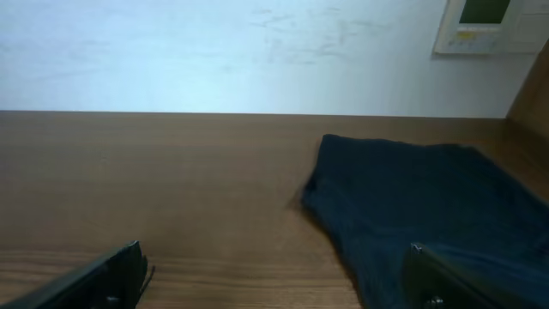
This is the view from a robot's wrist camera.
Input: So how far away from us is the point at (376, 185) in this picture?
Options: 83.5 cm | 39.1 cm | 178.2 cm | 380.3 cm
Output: 39.1 cm
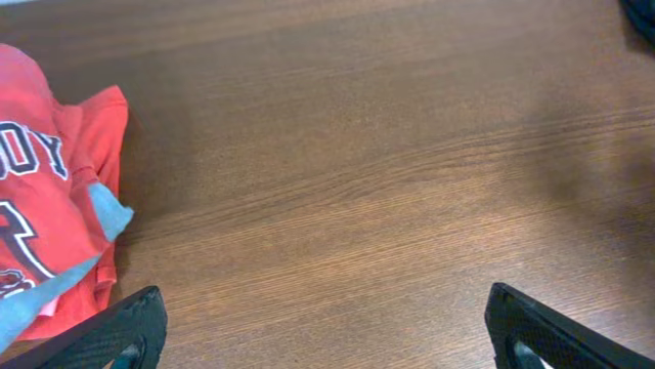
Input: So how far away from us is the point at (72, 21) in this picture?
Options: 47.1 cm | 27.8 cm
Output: 47.1 cm
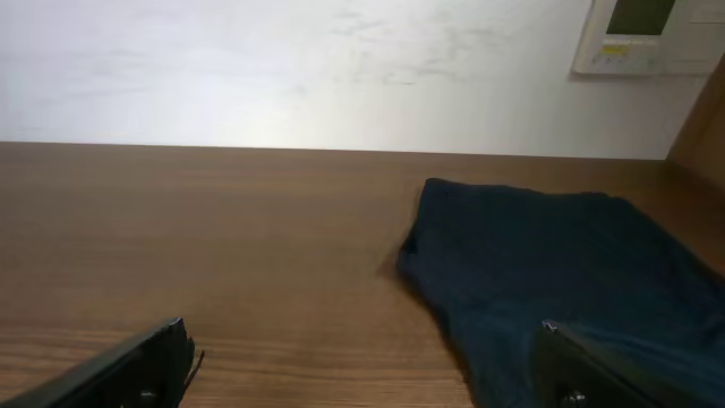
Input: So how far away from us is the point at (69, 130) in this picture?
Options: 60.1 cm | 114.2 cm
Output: 60.1 cm
